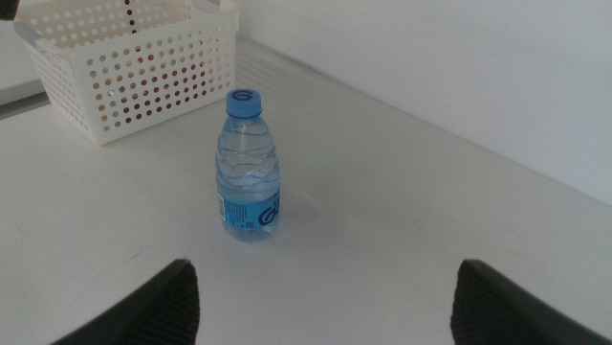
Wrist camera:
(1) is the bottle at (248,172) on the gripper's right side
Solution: no
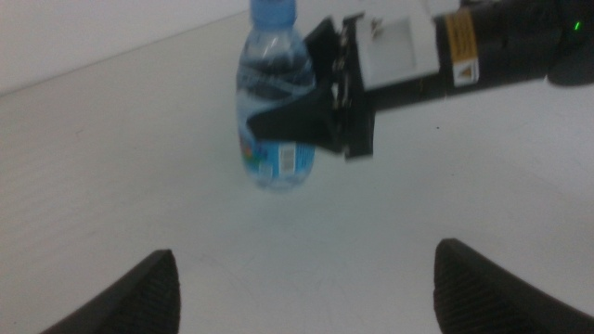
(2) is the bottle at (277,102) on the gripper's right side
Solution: no
